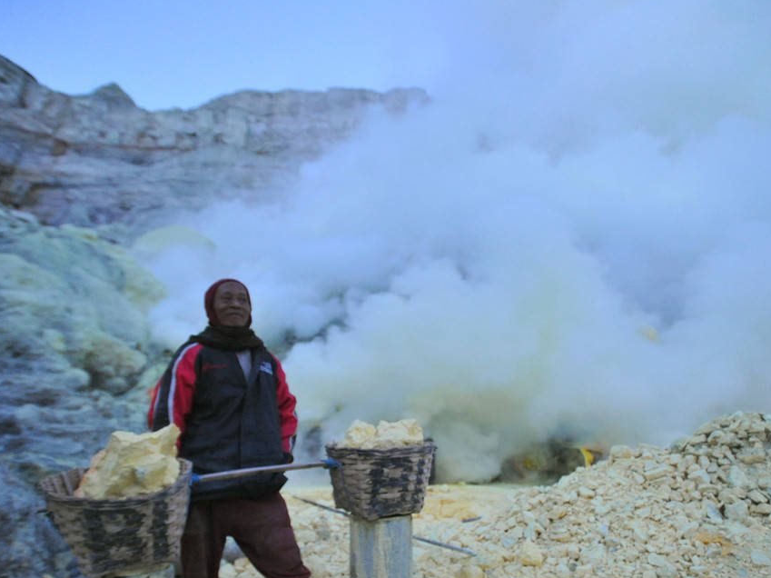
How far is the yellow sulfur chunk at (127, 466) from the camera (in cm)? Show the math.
Edge pixels: (80, 481), (180, 470)
Real size ≈ 31.7 cm
Size in the image = √((180 − 80)² + (481 − 470)²) = 101 px
Focal length ≈ 530 px
Depth = focal length × real size / size in the image = 530 × 31.7 / 101 = 166.3 cm
